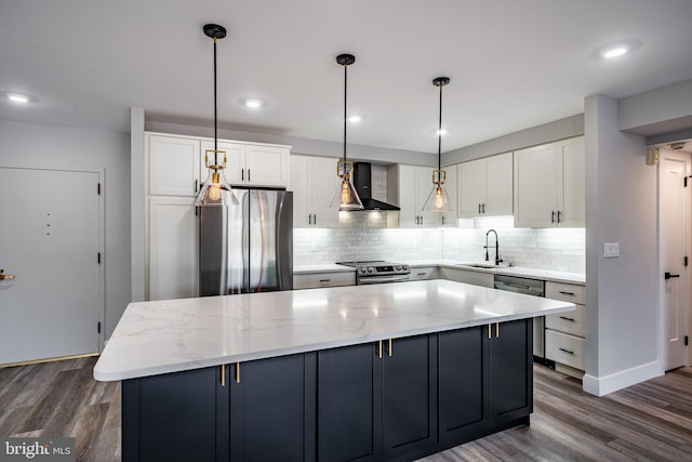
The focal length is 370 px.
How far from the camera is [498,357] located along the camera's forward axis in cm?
240

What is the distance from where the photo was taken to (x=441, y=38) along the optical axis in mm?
2166

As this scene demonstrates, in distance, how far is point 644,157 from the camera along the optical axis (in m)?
3.39

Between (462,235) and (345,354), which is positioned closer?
(345,354)

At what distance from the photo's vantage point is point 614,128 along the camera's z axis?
3.17 m

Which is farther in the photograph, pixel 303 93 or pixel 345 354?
pixel 303 93

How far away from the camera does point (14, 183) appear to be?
3789 mm

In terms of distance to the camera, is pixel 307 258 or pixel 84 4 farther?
pixel 307 258

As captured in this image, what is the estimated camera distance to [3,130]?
12.2 ft

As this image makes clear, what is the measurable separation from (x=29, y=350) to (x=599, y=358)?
17.8 ft

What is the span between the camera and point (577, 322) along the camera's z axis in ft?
11.1

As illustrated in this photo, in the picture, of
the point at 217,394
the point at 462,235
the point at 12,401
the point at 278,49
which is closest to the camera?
the point at 217,394

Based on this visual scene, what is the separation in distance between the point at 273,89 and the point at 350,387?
89.1 inches

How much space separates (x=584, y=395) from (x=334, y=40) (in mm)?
3348

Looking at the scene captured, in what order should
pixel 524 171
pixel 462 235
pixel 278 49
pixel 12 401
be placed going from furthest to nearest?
1. pixel 462 235
2. pixel 524 171
3. pixel 12 401
4. pixel 278 49

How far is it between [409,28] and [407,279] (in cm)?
328

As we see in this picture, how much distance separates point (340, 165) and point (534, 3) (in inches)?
53.2

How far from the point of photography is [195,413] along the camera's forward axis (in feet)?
5.23

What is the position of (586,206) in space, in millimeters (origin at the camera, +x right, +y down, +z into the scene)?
(2047, -212, 3172)

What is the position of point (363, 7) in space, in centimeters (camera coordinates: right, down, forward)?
(9, -111, 185)

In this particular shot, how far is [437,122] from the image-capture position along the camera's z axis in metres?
3.89

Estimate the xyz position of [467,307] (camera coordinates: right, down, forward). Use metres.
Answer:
(0.76, 0.48, 2.34)

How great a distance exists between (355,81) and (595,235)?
2.32m
